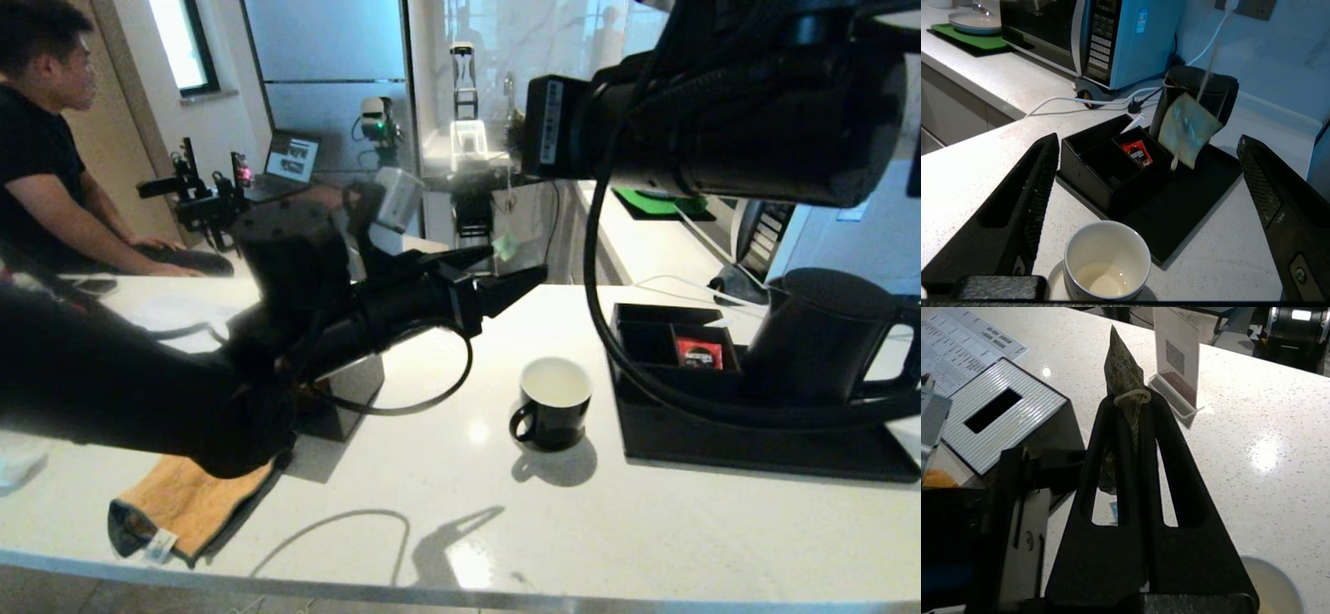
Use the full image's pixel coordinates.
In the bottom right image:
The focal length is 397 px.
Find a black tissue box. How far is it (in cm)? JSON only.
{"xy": [1001, 409], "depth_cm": 47.4}
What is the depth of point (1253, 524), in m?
0.483
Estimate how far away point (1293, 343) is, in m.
1.356
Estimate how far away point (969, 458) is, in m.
0.423
